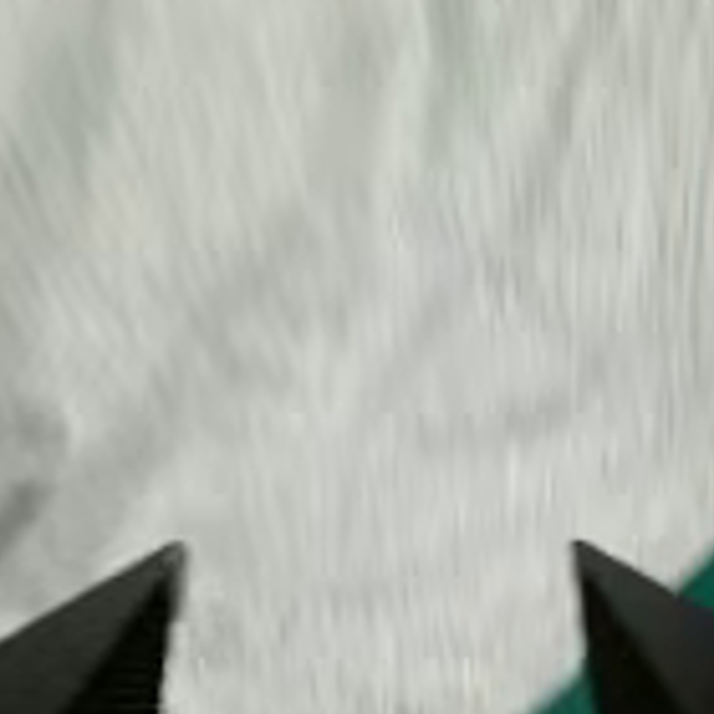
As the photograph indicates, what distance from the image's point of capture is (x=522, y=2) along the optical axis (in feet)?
0.870

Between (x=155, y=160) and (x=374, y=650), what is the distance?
14.8 centimetres

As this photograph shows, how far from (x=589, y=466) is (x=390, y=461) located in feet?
0.167

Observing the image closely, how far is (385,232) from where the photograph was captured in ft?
0.949

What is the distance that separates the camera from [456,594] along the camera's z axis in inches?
12.51

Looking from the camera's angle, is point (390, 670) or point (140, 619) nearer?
point (140, 619)

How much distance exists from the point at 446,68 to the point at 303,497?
118 mm

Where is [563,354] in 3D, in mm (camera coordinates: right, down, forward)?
(51, -1, 290)

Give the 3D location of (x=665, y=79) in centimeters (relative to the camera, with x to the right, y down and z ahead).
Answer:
(6.8, -6.2, 26.5)

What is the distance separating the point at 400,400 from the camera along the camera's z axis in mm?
301

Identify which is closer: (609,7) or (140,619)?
(140,619)

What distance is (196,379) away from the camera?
0.312m

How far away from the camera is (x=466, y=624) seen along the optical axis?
0.321 meters

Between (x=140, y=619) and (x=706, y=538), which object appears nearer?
(x=140, y=619)

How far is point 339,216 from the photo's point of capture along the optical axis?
11.43 inches

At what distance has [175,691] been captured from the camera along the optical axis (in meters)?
0.346

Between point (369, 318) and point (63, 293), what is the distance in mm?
83

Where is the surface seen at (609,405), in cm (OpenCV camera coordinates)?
(6.2, 1.2, 29.2)

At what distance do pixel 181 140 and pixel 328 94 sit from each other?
39 mm

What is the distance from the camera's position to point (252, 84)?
0.283 meters

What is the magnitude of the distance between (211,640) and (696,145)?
0.189m
